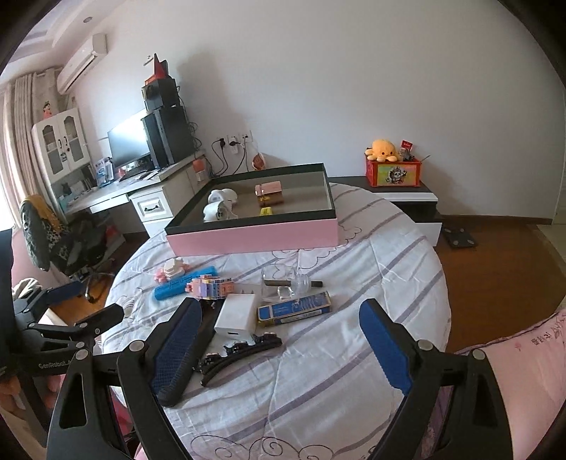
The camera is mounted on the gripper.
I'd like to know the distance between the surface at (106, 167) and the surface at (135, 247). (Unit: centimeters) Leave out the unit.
87.5
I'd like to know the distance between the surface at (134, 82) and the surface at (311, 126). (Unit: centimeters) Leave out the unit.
146.7
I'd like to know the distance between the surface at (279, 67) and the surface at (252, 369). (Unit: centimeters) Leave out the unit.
144.0
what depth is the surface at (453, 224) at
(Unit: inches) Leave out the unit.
52.3
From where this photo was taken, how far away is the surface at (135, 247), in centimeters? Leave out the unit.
189.3
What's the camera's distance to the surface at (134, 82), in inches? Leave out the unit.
43.1
